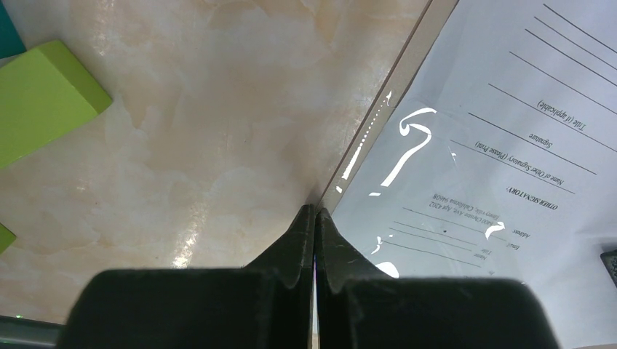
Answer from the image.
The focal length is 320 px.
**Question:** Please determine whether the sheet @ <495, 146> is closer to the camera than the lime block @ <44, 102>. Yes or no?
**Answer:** No

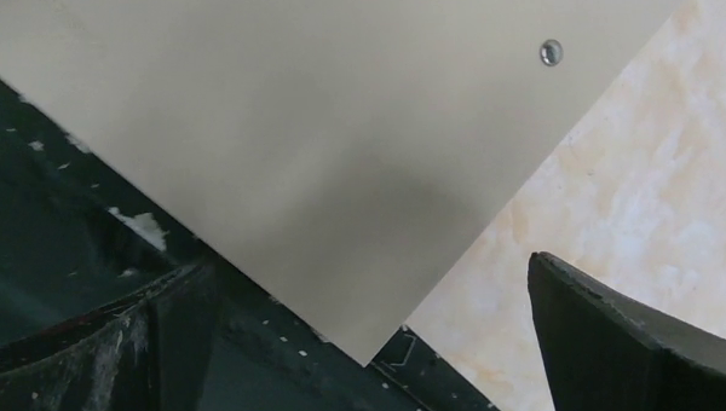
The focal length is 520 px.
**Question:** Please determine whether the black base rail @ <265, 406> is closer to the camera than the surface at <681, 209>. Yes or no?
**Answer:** Yes

